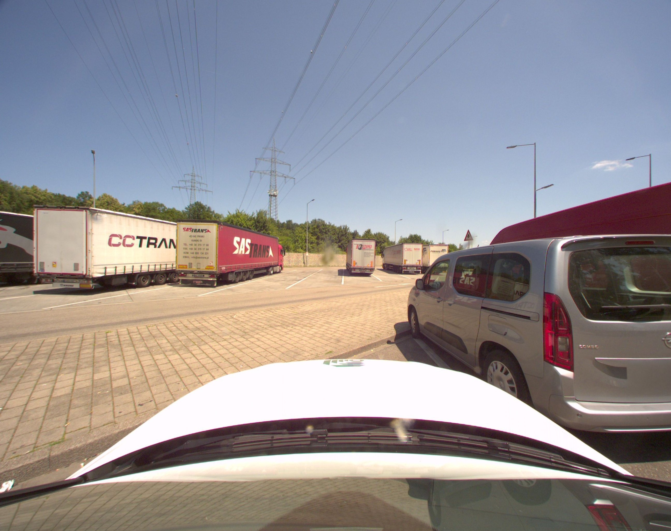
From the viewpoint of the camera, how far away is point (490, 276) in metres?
2.79

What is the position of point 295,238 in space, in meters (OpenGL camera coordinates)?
(-9.42, 5.28, -52.43)

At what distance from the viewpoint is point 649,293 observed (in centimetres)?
212

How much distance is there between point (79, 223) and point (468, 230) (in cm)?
2119

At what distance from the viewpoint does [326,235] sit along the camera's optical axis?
5704 centimetres

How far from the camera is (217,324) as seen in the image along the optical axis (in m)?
5.75

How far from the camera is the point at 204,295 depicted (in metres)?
12.5

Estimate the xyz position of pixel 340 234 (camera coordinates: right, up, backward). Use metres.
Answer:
(0.17, 7.03, -60.99)

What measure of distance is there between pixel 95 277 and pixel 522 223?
1695cm

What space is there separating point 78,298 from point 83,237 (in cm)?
274

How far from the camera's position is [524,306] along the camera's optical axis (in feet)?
7.36

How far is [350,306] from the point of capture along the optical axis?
812cm

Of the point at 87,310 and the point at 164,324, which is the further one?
the point at 87,310

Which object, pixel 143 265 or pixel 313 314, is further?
pixel 143 265

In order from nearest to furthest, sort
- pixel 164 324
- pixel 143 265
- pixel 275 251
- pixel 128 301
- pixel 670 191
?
pixel 670 191 < pixel 164 324 < pixel 128 301 < pixel 143 265 < pixel 275 251

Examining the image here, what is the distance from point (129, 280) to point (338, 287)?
11.9 metres

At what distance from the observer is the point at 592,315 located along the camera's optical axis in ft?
6.43

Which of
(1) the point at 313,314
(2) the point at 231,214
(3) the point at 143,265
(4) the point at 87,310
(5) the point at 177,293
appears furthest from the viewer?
(2) the point at 231,214

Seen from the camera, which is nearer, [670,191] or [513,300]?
[513,300]

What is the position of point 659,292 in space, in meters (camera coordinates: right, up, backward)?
(2.69, -0.24, -2.11)

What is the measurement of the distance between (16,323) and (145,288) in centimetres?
852

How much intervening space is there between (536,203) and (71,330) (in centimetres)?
3008

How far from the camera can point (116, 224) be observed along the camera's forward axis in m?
12.7
